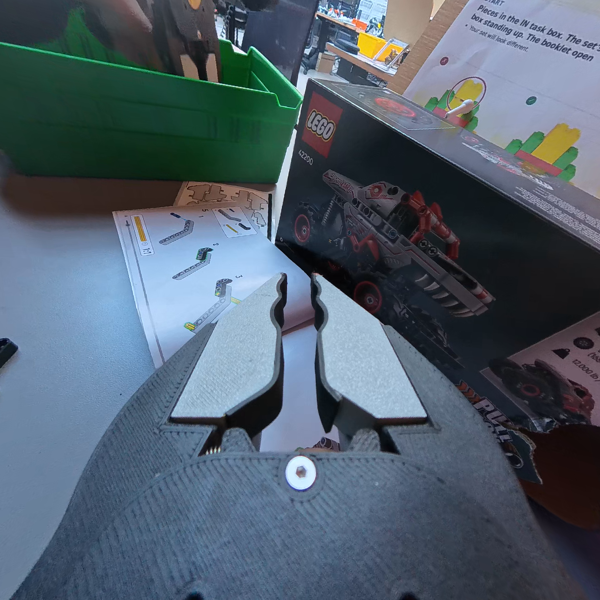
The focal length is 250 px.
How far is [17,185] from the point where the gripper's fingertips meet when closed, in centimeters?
29.3

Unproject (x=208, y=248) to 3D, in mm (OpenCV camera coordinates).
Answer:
(-87, -49, 240)

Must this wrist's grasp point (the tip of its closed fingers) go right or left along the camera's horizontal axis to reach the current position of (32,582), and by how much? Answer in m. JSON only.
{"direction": "left", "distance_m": 0.042}

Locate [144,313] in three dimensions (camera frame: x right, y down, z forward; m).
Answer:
(-0.104, 0.009, 0.168)

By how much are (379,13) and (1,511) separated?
649.6 cm

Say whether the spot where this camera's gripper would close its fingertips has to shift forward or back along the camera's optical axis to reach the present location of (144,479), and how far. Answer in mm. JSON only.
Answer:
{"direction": "back", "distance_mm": 101}

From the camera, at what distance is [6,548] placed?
0.351ft

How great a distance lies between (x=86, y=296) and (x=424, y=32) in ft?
1.257

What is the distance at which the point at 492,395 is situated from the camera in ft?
0.501

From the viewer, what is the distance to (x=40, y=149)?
0.757ft

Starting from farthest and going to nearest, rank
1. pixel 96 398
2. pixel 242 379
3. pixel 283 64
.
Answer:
pixel 283 64 → pixel 96 398 → pixel 242 379

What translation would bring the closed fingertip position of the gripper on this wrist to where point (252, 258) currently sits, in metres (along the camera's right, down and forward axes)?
(-0.045, -0.026, 0.088)

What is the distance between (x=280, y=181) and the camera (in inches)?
14.17

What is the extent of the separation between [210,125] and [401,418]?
31.2 centimetres

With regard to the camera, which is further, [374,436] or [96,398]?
[96,398]

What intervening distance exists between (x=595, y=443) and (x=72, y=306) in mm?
324

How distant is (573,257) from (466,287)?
0.043 meters

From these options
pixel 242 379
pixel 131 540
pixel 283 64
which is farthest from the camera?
pixel 283 64

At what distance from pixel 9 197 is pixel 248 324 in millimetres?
291

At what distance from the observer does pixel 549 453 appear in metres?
0.149

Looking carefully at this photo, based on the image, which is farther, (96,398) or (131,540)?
(96,398)

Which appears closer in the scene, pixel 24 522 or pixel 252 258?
pixel 24 522

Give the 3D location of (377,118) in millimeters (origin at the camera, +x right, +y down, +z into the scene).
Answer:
(44, -103, 143)

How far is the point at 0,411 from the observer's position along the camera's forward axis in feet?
0.440

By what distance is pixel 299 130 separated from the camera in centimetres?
18.7

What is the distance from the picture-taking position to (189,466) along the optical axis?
51 mm

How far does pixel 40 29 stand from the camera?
251mm
